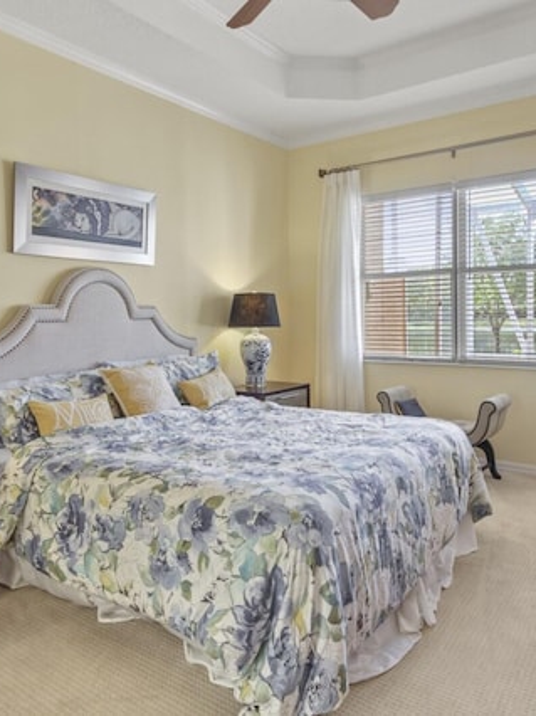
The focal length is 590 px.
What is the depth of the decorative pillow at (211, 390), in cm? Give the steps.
Edge pixels: (183, 399), (231, 382)
Real size ~ 33.4 cm
Size in the image = sqrt((231 - 183)**2 + (399 - 382)**2) = 51 px
Depth = focal length * real size / size in the image = 590 * 33.4 / 51 = 386.4 cm
